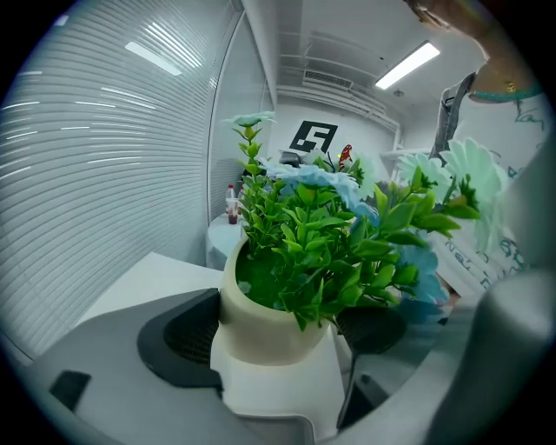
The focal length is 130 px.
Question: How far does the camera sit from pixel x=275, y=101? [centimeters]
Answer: 215.5 cm.

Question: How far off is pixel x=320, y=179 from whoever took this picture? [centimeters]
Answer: 6.7 cm.

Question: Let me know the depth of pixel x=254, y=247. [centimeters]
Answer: 10.7 cm.

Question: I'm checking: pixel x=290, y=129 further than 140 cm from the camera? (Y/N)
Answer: Y.

